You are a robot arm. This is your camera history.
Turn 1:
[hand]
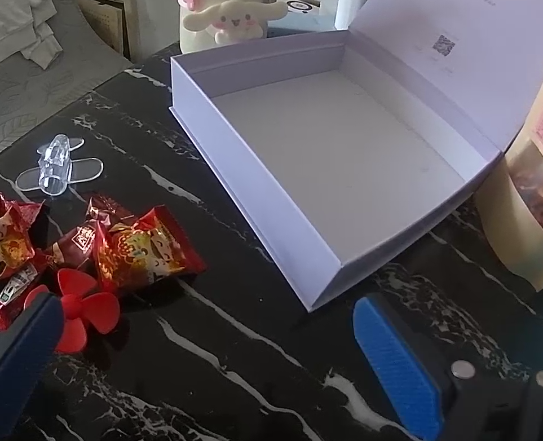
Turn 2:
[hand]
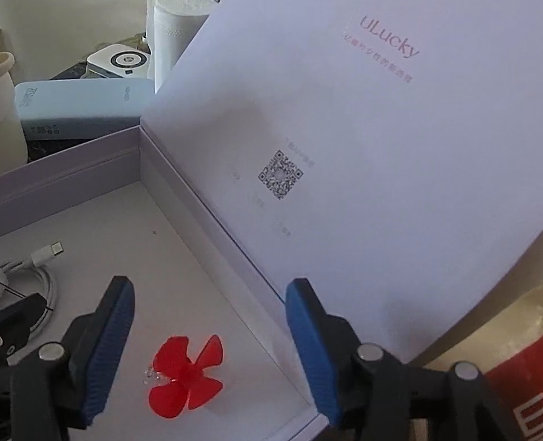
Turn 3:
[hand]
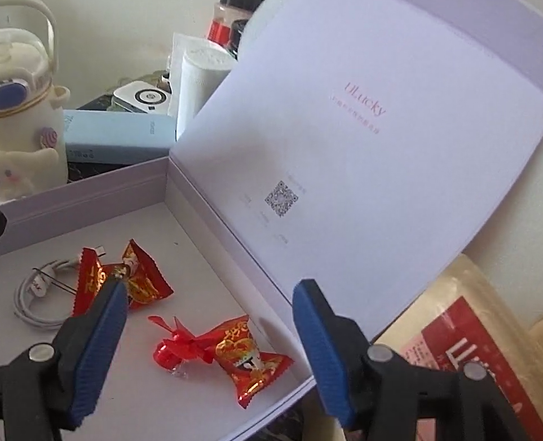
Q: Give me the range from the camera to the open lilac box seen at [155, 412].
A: 203 millimeters
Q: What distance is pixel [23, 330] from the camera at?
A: 201 millimeters
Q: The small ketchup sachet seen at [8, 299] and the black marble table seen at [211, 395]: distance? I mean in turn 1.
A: 136 millimeters
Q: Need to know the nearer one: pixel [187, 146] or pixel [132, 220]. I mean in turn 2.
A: pixel [187, 146]
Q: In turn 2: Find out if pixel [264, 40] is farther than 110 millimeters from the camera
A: yes
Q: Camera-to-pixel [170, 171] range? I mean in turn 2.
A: 215 millimeters
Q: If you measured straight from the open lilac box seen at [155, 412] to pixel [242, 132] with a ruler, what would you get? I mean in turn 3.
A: 215 millimeters
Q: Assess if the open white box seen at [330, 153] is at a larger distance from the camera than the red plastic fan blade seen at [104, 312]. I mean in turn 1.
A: yes
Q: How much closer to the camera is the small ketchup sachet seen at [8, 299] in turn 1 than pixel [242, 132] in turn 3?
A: 96 millimeters
